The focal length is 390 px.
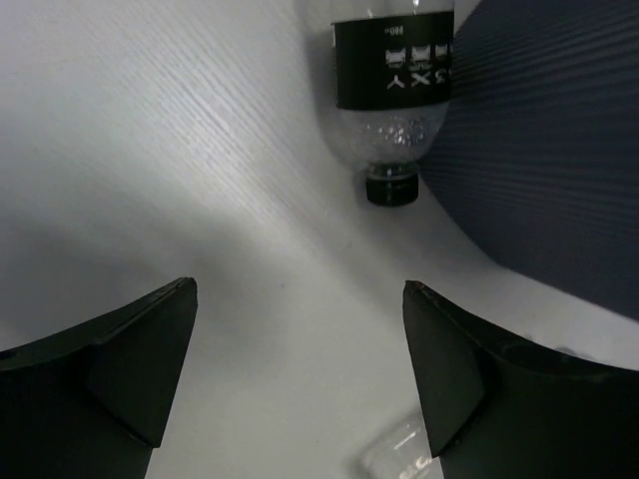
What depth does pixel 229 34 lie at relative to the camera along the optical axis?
8.13 inches

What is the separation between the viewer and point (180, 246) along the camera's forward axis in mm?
217

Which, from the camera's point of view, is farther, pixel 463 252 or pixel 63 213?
pixel 463 252

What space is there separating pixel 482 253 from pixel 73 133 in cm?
28.7

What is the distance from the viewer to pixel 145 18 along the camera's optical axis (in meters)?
0.19

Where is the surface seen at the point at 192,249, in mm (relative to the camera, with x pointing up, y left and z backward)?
(-4, 67, -220)

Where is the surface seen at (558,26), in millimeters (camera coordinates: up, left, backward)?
(94, -107, -168)

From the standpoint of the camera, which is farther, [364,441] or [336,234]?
[364,441]

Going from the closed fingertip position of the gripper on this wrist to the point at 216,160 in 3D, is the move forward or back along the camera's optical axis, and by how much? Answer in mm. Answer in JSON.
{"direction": "forward", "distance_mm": 67}

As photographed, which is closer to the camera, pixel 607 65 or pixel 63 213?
pixel 607 65

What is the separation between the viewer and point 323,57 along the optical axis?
0.753 feet

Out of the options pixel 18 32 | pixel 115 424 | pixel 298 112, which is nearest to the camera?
pixel 115 424

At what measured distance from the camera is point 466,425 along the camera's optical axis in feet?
0.28

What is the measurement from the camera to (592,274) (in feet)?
0.70

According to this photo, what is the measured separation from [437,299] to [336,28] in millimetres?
149

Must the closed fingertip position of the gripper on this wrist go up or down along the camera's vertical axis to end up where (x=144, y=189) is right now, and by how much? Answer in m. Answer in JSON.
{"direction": "up", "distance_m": 0.045}

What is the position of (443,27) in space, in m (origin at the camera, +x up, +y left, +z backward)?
(0.104, -0.063, -0.187)

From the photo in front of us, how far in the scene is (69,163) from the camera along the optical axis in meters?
0.19

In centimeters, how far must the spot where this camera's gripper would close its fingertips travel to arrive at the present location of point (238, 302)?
9.8

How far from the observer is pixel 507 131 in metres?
0.18

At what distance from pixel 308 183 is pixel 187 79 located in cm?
8.8

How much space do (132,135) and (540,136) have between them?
0.19m

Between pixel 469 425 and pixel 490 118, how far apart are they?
0.16 meters

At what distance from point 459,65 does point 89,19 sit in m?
0.20

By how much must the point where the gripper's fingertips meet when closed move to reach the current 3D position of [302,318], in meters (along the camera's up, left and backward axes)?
(-0.033, 0.001, -0.108)

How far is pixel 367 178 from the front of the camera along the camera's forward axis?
0.24 m

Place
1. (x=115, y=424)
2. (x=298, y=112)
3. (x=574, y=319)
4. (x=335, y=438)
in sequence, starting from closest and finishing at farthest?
(x=115, y=424) → (x=298, y=112) → (x=335, y=438) → (x=574, y=319)
